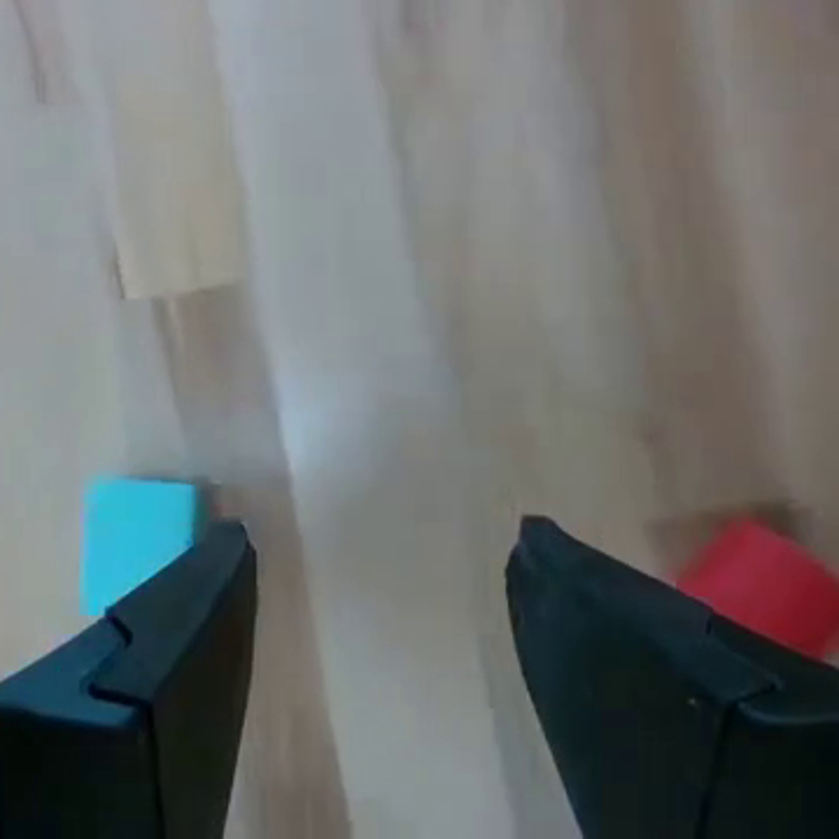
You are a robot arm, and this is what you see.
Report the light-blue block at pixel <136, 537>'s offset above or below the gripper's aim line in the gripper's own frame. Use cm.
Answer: 4.1 cm down
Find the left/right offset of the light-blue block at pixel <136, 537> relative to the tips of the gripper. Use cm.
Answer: 5.7 cm to the left
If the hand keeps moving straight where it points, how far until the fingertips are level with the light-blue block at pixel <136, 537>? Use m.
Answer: About 0.083 m
